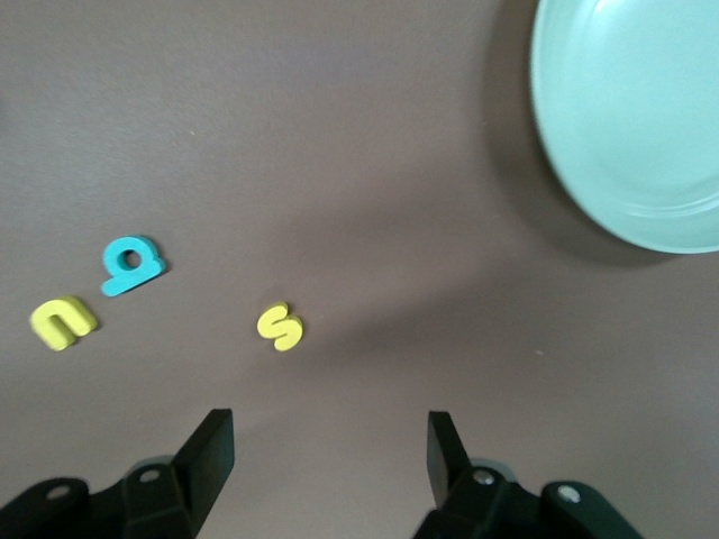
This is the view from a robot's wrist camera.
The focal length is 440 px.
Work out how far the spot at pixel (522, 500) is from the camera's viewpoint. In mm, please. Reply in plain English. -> In camera coordinates, the spot at pixel (522, 500) has a depth of 109mm.
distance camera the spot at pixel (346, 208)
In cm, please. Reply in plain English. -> The camera is separated from the spot at pixel (346, 208) by 23.2cm.
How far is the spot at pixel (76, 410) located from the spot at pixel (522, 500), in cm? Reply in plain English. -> The spot at pixel (76, 410) and the spot at pixel (522, 500) are 24.1cm apart.
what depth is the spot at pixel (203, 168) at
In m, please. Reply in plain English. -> From the lens, the spot at pixel (203, 168) is about 0.220m away.
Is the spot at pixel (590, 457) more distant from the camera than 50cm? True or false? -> False.
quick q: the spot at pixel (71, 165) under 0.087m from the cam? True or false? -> False.
